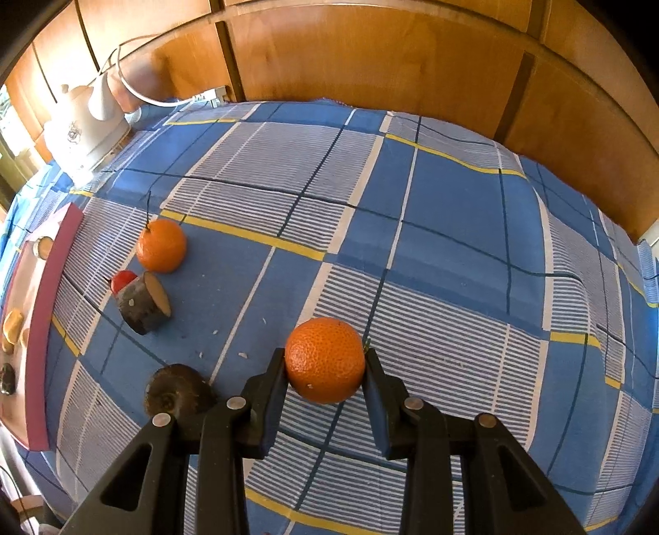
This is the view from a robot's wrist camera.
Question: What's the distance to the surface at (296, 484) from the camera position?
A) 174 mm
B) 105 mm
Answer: B) 105 mm

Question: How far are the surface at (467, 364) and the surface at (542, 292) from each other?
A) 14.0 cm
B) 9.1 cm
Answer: B) 9.1 cm

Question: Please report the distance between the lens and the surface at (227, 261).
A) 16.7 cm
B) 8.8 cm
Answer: A) 16.7 cm

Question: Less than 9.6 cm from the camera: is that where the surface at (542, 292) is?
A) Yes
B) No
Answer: B) No

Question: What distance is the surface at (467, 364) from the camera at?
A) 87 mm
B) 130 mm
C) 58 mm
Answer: B) 130 mm

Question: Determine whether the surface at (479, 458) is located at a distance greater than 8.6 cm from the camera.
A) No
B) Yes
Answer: A) No

